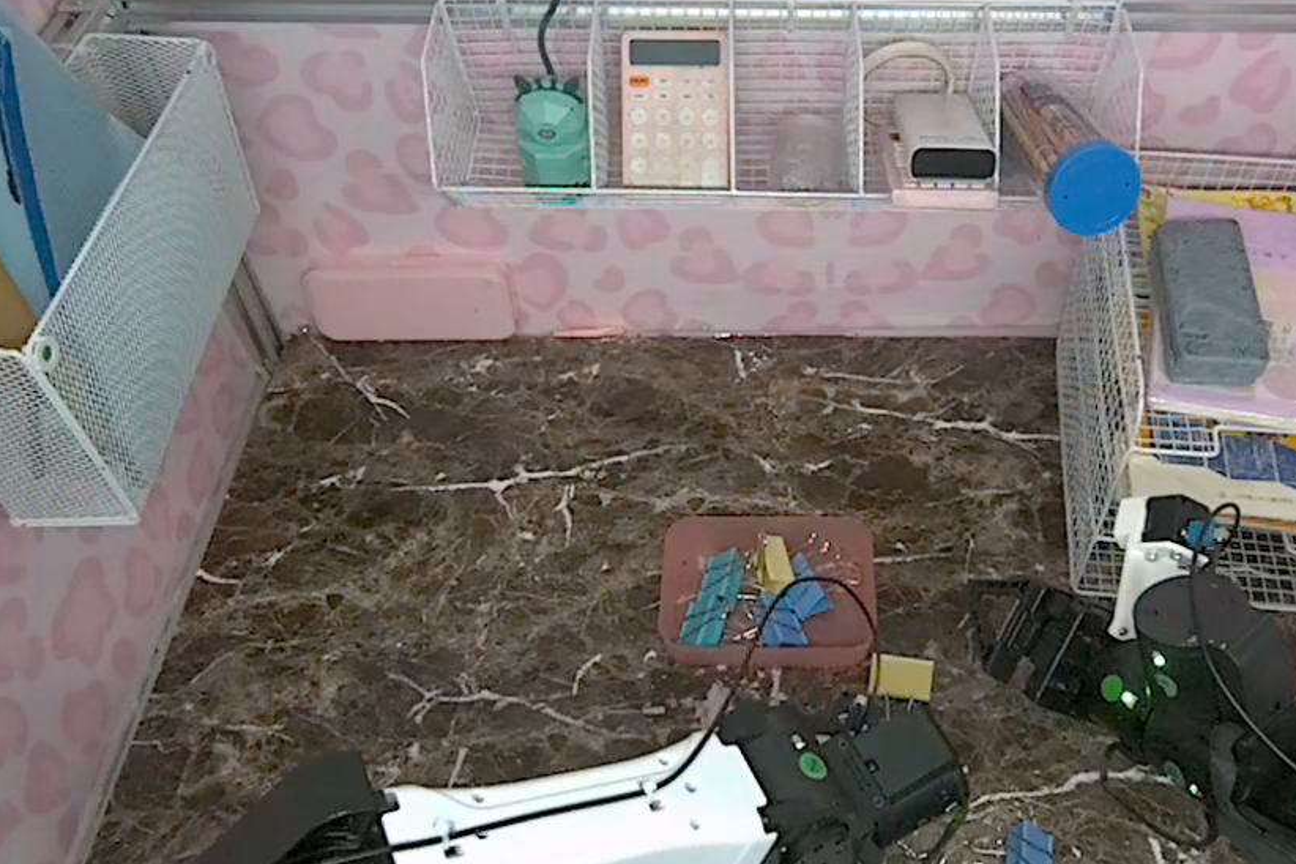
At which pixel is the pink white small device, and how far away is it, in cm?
(942, 145), 89.9 cm
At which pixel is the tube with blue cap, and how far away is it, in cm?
(1093, 186), 84.5 cm
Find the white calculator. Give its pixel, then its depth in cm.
(675, 117), 96.9 cm
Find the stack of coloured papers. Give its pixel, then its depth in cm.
(1266, 301), 94.8 cm
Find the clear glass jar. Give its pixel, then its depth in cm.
(809, 152), 97.1 cm
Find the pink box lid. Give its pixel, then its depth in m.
(371, 292), 1.197 m
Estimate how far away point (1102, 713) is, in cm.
68.0
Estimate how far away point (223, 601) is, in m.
1.040
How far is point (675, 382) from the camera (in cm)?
120.2
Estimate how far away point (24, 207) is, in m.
0.696
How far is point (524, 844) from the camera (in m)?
0.482
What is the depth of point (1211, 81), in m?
1.039
